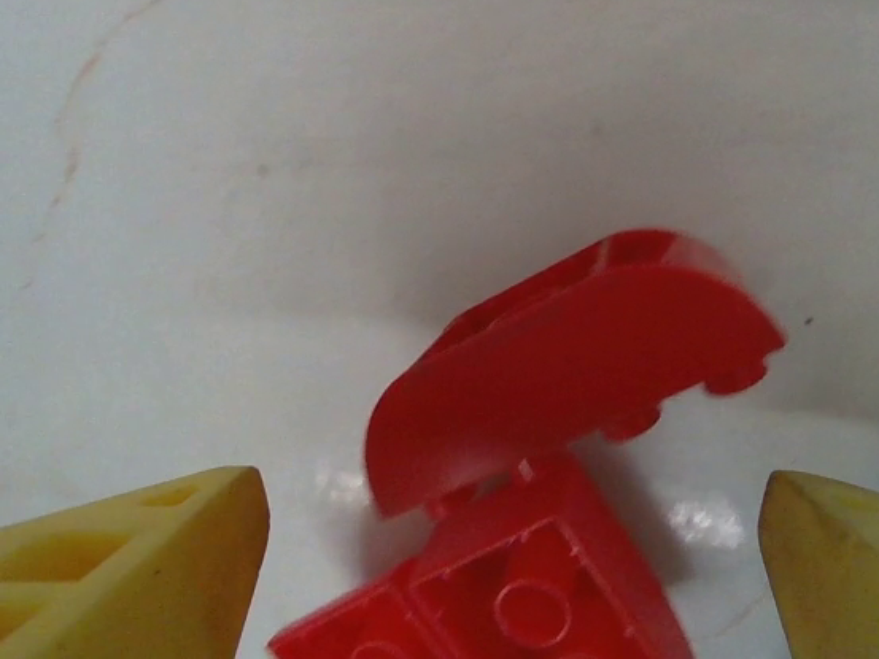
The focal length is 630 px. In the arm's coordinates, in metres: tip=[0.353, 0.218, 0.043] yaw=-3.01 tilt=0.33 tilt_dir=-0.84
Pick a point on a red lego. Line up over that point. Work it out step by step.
Red lego: pixel (528, 570)
Going straight down, the gripper lands at: (528, 461)
Offset right in the picture ≈ 0.002 m
Offset up in the picture ≈ -0.014 m
Picture right, in the arm's axes = (cos(yaw), sin(yaw)) = (cos(-3.01), sin(-3.01)) = (-0.991, -0.131)
Picture up, in the arm's axes = (-sin(yaw), cos(yaw)) = (0.131, -0.991)
Move = offset right × picture right + offset up × picture up = 0.002 × (-0.991, -0.131) + (-0.014) × (0.131, -0.991) = (-0.004, 0.014) m
Goal = tip + move = (0.353, 0.218) + (-0.004, 0.014) = (0.349, 0.232) m
Distance to move = √((-0.004)² + 0.014²) = 0.015 m
Lined up before moving (within 0.02 m)? 0.015 < 0.02, so yes
